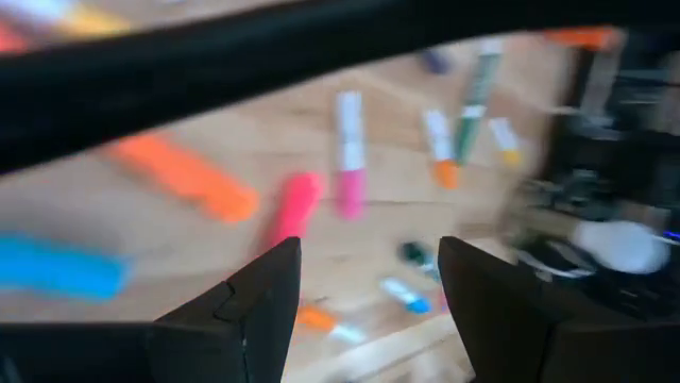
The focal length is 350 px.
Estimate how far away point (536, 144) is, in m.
0.458
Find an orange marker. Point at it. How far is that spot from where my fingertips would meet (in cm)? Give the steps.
Where the fingertips would meet: at (374, 255), depth ~ 11.0 cm
Orange marker: at (187, 178), depth ~ 15.5 cm
Forward = object depth - fingertip depth = 15.5 - 11.0 = 4.5 cm
Right of the fingertips ~ -8.0 cm
Down from the fingertips ~ -2.7 cm
Total distance = sqrt(forward**2 + right**2 + down**2) = sqrt(4.5**2 + (-8.0)**2 + (-2.7)**2) = 9.6 cm
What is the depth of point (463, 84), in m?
0.311
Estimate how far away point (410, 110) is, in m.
0.271
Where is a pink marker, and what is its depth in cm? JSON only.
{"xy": [349, 160], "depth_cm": 22.9}
